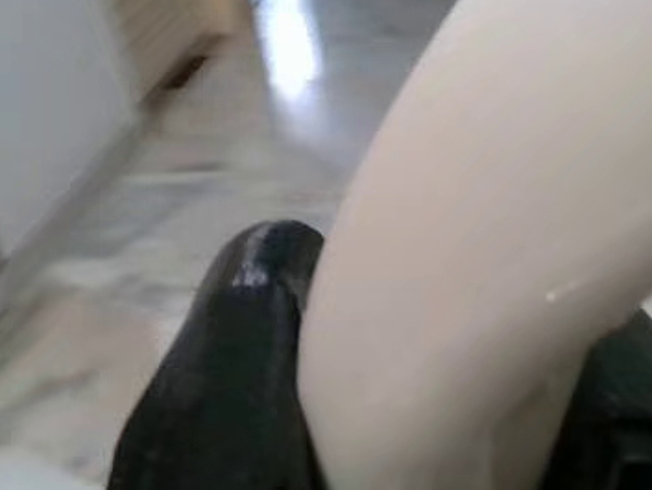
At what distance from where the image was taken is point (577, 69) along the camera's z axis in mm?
67

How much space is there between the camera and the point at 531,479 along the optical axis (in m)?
0.07

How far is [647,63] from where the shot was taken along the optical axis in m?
0.06

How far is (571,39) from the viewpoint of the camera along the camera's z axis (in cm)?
6.7

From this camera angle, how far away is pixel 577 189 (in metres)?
0.07
